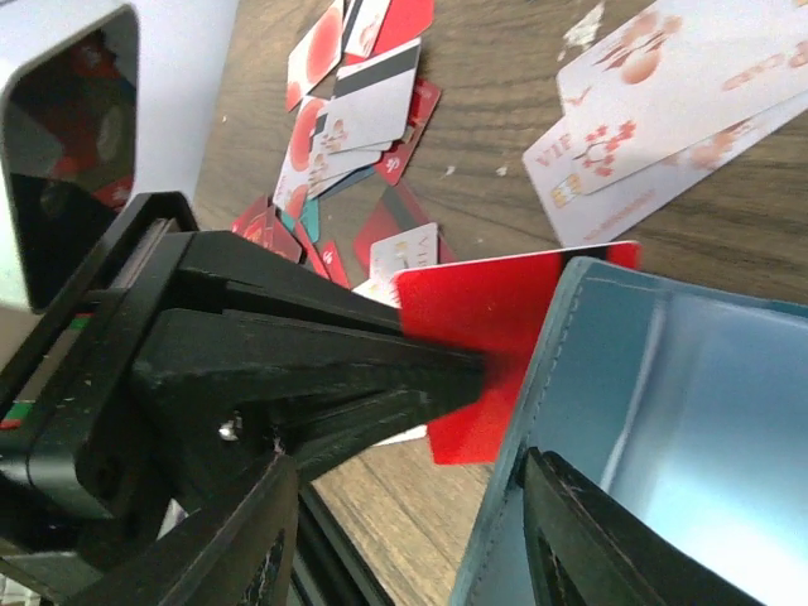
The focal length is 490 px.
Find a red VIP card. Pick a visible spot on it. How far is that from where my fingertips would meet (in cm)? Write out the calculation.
Where the fingertips would meet: at (409, 480), depth ≈ 9.5 cm
Red VIP card: at (394, 160), depth ≈ 26.8 cm
Ahead = object depth - fingertip depth = 26.8 - 9.5 = 17.3 cm
Right of the fingertips ≈ -0.5 cm
Down from the fingertips ≈ -11.2 cm
Distance = √(ahead² + right² + down²) = √(17.3² + (-0.5)² + (-11.2)²) = 20.6 cm
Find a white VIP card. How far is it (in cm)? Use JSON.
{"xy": [691, 68], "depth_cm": 15.0}
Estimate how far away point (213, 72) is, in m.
0.616
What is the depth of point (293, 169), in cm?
37.0
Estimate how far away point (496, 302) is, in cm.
11.4
